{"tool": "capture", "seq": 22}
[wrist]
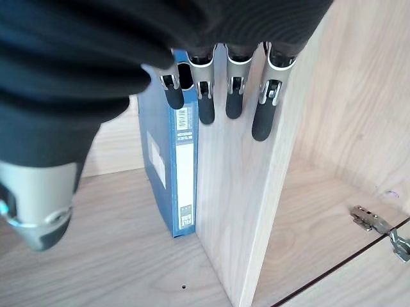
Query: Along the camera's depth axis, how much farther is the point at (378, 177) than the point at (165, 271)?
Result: 15.1 centimetres
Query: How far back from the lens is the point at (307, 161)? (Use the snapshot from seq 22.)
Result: 52.7 centimetres
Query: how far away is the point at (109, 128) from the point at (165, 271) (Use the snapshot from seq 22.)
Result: 29.4 centimetres
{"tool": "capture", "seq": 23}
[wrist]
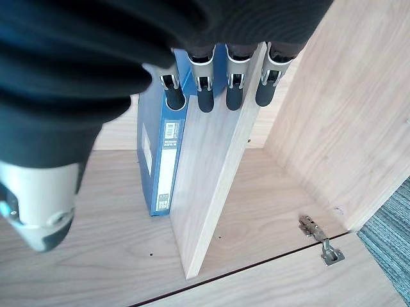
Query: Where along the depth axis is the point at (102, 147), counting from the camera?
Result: 49.1 centimetres
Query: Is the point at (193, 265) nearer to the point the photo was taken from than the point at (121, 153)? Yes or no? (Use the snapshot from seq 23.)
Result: Yes
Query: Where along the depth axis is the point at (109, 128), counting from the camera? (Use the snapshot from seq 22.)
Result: 40.8 centimetres
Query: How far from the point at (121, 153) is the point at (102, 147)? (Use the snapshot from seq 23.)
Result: 4.7 centimetres
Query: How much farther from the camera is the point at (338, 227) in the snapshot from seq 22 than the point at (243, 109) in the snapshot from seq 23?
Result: 17.0 centimetres
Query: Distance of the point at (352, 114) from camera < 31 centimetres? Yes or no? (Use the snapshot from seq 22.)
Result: No
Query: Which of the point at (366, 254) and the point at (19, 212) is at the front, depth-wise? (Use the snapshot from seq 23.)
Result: The point at (19, 212)
